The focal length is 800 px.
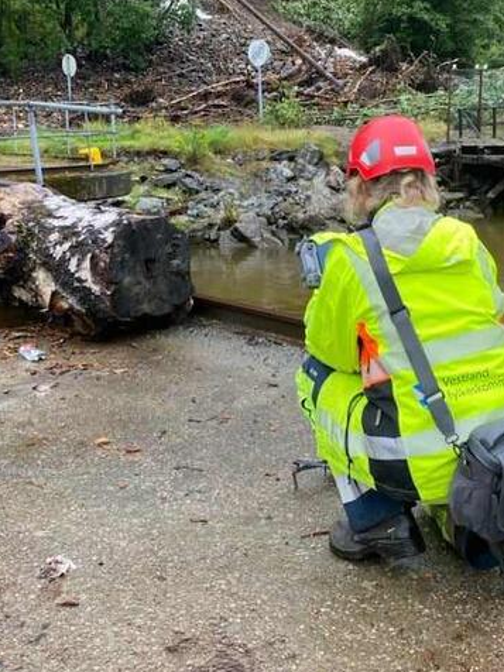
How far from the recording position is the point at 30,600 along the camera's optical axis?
3100 mm

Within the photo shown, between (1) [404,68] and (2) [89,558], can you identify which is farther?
(1) [404,68]

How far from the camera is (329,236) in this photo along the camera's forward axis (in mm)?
2775

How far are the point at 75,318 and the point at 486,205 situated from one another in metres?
14.2

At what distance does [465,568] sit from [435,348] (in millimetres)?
1003

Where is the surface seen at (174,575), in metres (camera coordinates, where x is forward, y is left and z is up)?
(3.22, 0.29, -0.90)

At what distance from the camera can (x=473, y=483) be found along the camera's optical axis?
8.24 ft

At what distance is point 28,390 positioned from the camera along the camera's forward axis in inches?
212

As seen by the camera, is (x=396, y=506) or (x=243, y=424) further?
(x=243, y=424)

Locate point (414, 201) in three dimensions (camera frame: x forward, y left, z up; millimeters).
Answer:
(2706, -564, 467)

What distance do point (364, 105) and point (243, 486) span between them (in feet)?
67.6

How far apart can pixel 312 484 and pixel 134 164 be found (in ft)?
41.3

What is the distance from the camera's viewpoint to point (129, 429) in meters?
4.71

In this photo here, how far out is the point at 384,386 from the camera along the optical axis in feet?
8.69

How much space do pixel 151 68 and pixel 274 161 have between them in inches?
359

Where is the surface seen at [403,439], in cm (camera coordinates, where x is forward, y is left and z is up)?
(264, -50, -34)

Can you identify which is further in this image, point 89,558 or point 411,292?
point 89,558

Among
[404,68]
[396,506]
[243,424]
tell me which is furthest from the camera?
[404,68]

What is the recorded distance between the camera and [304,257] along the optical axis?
307cm

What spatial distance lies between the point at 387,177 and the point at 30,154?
12.6m

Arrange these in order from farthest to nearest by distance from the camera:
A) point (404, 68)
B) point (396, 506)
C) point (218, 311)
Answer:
point (404, 68) → point (218, 311) → point (396, 506)

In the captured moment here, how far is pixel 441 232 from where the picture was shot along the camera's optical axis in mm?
2606

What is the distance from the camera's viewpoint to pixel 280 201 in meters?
15.6
